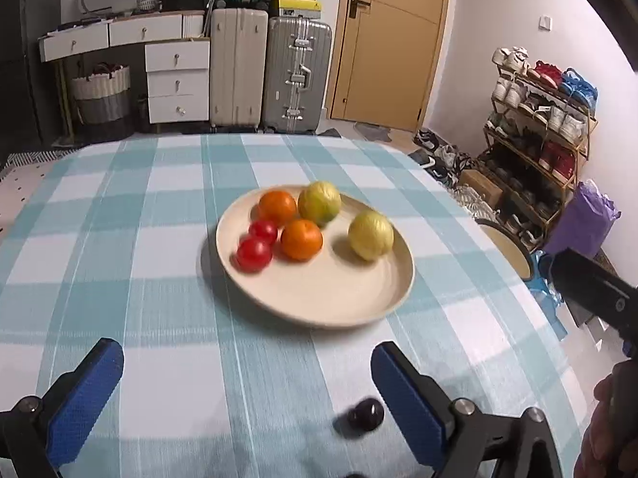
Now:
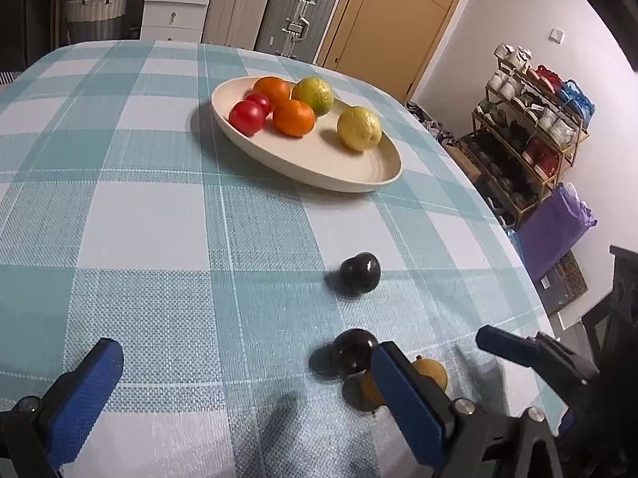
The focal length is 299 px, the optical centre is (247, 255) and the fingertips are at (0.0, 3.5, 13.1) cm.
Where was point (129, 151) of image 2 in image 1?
[146, 309]
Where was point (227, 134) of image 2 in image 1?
[236, 282]
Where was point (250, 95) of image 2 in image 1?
[255, 223]
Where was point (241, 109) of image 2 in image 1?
[247, 248]
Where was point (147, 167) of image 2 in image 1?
[165, 328]
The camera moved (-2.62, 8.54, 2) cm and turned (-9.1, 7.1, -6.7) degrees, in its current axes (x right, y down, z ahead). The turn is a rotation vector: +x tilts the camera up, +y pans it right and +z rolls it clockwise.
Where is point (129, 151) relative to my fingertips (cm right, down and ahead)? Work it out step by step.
Match in image 1: (146, 309)
Lens distortion: too large to triangulate
Estimated depth ≈ 23.3 cm
Right of the camera ≈ -10.2 cm
Down from the camera ≈ -9.0 cm
Offset = (right, down, depth) − fingertips = (-10.2, -9.0, 23.3) − (0.0, 3.5, 13.1) = (-10.2, -12.5, 10.2) cm
Is that point where the fingertips would close? no
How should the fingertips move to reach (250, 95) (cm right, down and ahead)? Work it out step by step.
Match in image 1: (255, 223)
Lens distortion: too large to triangulate
Estimated depth ≈ 28.5 cm
Right of the camera ≈ 0.3 cm
Down from the camera ≈ -17.0 cm
Offset = (right, down, depth) − fingertips = (0.3, -17.0, 28.5) − (0.0, 3.5, 13.1) = (0.3, -20.5, 15.4) cm
Is that point where the fingertips would close? no
